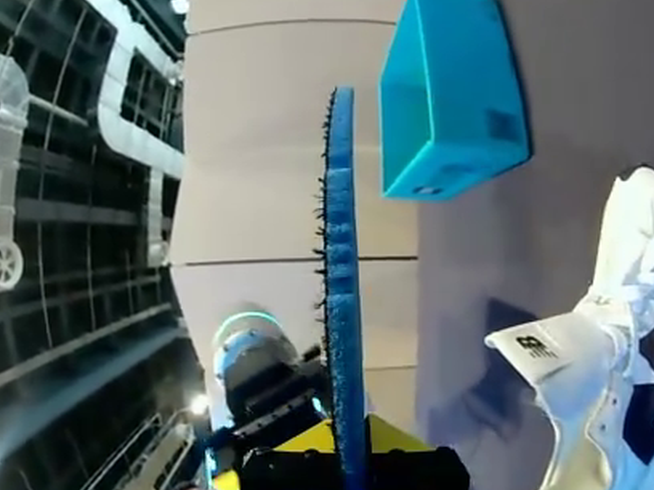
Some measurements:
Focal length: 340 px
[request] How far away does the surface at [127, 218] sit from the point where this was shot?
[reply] 193.3in
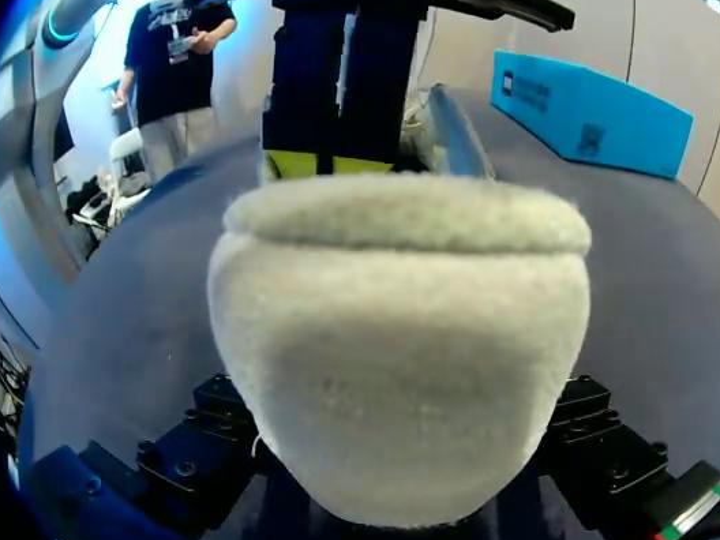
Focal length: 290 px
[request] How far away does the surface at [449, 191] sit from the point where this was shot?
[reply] 1.7in
